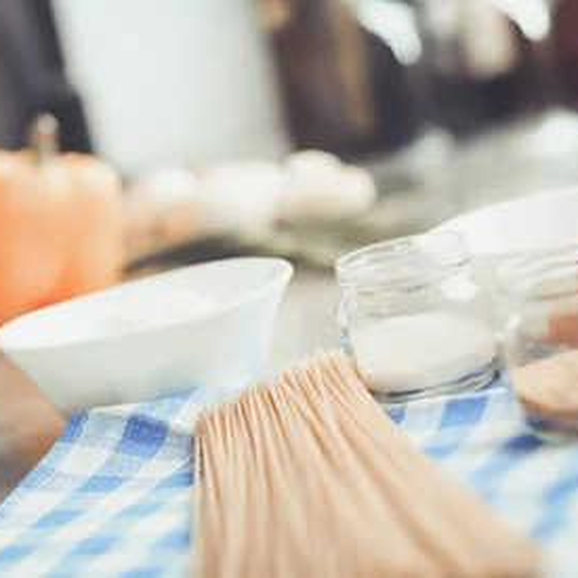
Need depth of the white egg at (242,196) from the camera. In centimetres, please. Return JSON. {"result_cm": 109.8}
Which sits closer to the camera, the white bowl at (152,347) or the glass jar rim at (574,267), in this frame? Return JSON. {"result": "glass jar rim"}
How distant is the white bowl at (152,347) from the white egg at (242,196) (centimetres)? Return JSON. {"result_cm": 37.1}
gripper aperture needed for the white egg at (242,196) (centimetres)? Return JSON. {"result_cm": 4.3}
What does the glass jar with white sugar at (415,318) measure across (centimetres)? Return JSON. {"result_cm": 6.2}
Could you estimate how far the glass jar with white sugar at (415,318) is from the camera (centimetres)? Return JSON. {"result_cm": 68.1}
